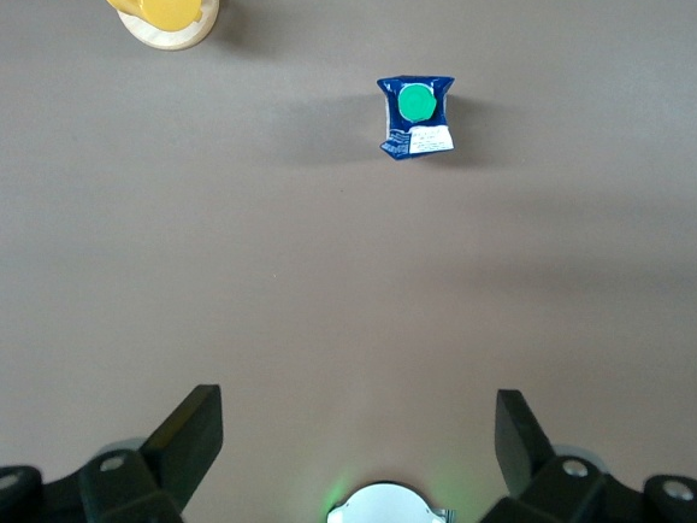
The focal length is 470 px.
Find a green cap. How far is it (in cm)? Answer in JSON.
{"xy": [415, 98], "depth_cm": 40.3}
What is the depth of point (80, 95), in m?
0.62
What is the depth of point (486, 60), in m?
0.58
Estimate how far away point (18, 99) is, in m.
0.62
